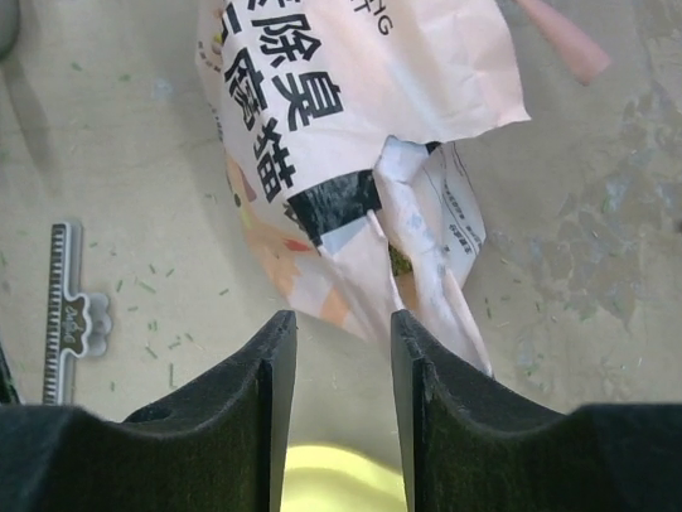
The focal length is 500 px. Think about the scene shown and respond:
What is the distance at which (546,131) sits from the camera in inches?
14.03

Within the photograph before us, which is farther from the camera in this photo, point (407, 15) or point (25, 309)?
point (25, 309)

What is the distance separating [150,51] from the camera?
0.374 metres

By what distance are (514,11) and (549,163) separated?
0.115 meters

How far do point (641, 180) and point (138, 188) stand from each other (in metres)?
0.366

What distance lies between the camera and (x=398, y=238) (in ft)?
0.615

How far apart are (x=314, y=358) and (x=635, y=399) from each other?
0.229 metres

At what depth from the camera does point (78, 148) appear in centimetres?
37.2

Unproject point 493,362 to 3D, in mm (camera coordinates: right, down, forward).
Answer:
(108, 75, 348)

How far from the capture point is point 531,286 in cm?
35.0

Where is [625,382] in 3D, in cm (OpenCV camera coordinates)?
(20.1, 8.9, 34.2)

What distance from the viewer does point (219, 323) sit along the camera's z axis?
0.359 meters

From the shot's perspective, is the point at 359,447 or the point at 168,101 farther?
the point at 168,101

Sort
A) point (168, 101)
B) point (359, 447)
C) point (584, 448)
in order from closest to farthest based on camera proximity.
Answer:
point (584, 448)
point (359, 447)
point (168, 101)

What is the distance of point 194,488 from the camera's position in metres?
0.056

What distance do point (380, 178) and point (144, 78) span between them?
0.269m

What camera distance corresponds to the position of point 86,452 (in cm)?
3.6

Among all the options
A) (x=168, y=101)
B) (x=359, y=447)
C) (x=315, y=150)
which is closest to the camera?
(x=315, y=150)

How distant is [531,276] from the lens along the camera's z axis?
35.0 centimetres

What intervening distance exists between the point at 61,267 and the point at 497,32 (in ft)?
1.071

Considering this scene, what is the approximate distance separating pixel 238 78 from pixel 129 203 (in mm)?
211

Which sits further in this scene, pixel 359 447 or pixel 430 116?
pixel 359 447

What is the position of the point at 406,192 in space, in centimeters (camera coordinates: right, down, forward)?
(2.5, -2.4, 18.8)
